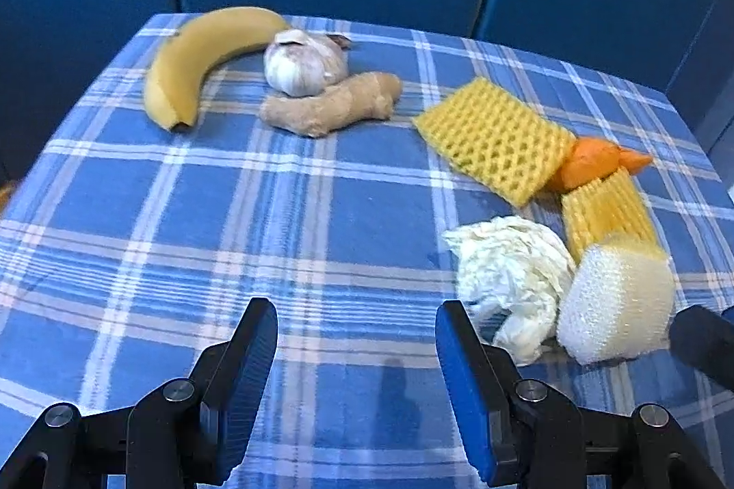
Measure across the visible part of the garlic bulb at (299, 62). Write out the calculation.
Real size ≈ 5.4 cm
Opposite edges: (264, 61), (347, 65)
Apparent size = sqrt((347 - 264)^2 + (65 - 61)^2) = 83 px
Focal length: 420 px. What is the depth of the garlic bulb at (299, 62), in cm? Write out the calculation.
Distance from the camera = focal length * real size / apparent size = 420 * 5.4 / 83 = 27.3 cm
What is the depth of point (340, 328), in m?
0.174
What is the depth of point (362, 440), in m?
0.143
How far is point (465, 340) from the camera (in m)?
0.098
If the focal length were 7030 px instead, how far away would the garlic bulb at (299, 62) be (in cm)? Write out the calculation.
Distance from the camera = focal length * real size / apparent size = 7030 * 5.4 / 83 = 457.4 cm
